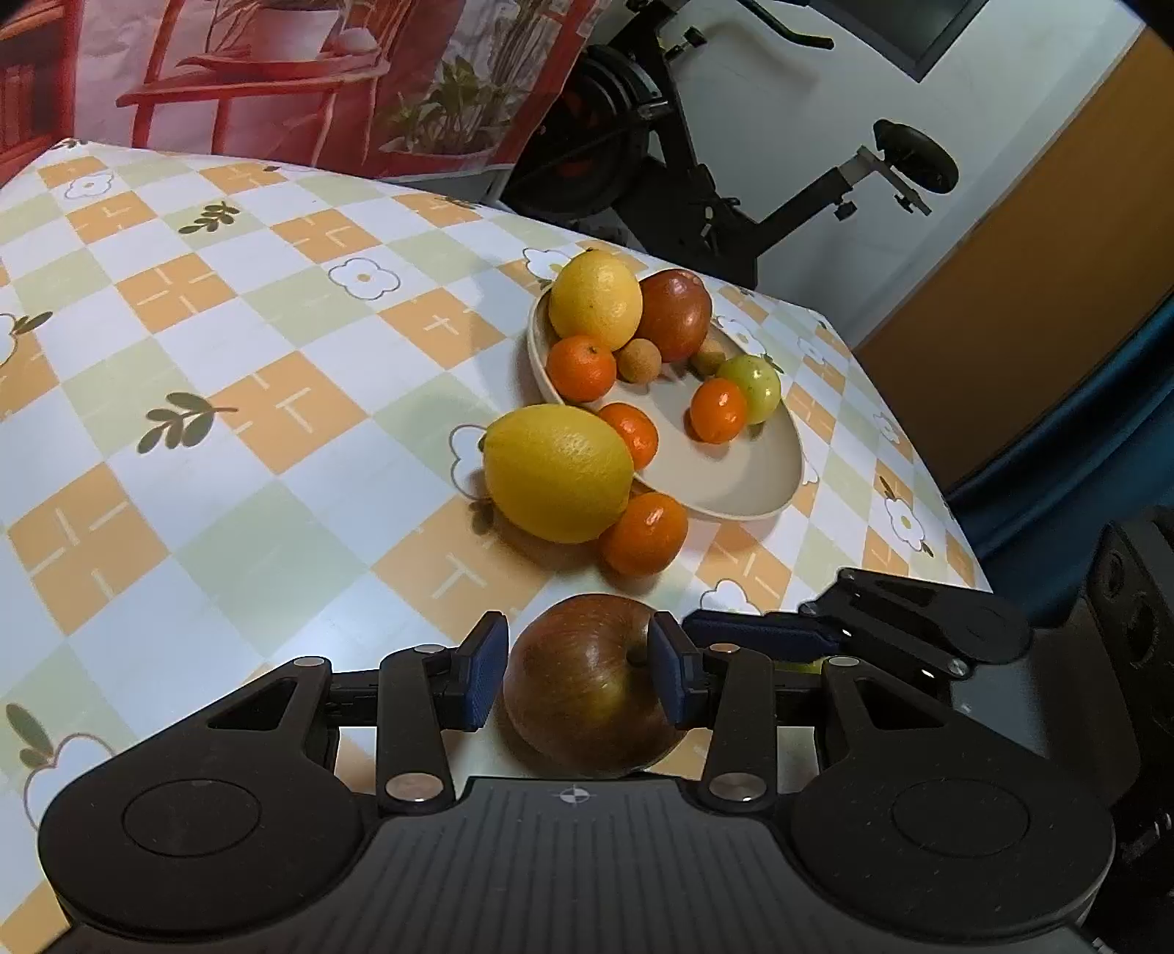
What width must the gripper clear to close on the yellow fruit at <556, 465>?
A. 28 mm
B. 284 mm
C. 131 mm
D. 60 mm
D
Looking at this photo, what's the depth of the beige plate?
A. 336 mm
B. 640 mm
A
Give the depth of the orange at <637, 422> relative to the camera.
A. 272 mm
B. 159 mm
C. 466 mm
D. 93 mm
A
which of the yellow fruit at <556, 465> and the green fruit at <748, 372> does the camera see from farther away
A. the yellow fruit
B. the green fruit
B
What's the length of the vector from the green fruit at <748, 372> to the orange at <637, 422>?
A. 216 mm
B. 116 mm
B
